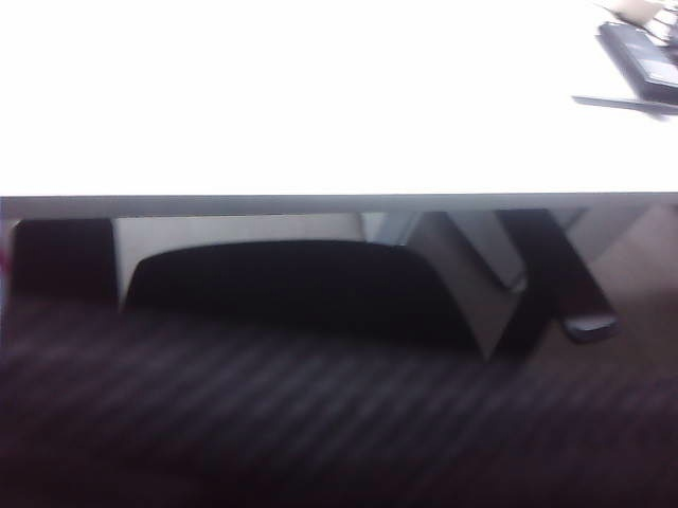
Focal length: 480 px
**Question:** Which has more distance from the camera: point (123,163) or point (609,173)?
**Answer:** point (609,173)

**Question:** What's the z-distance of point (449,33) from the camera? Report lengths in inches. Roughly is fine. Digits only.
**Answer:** 27

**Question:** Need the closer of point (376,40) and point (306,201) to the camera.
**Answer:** point (306,201)

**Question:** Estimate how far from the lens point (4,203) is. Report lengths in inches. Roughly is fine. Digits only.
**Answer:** 13

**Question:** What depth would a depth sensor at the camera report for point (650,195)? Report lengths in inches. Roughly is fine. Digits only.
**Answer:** 22

